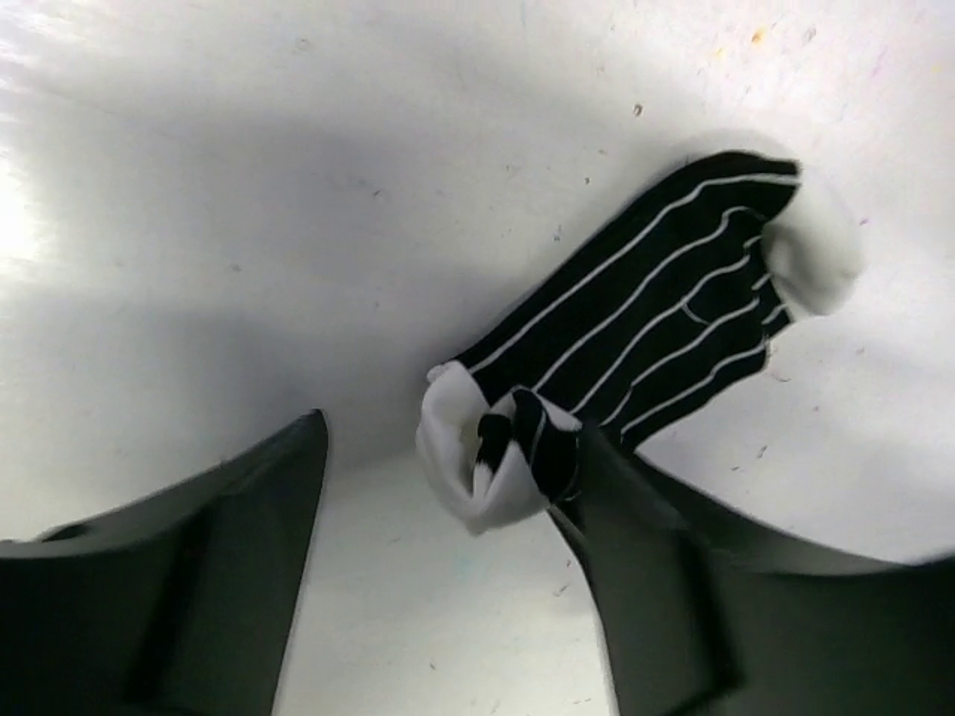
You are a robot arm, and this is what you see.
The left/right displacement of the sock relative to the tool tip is 6.5 centimeters right.
